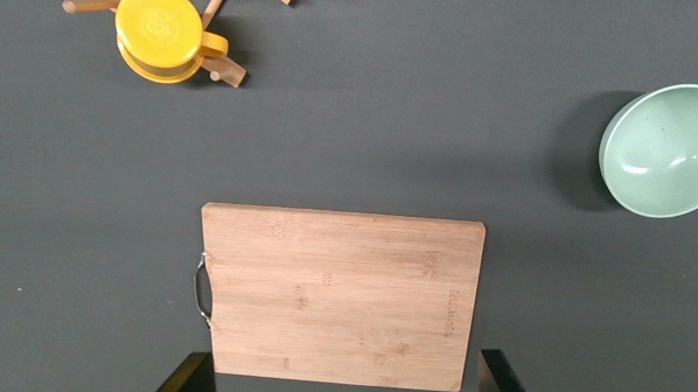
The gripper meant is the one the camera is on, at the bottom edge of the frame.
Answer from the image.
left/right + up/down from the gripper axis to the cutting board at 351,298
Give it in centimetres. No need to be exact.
It's 2 centimetres left and 8 centimetres down in the gripper's frame.

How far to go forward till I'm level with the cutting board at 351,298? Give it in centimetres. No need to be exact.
The cutting board at 351,298 is 39 centimetres ahead.

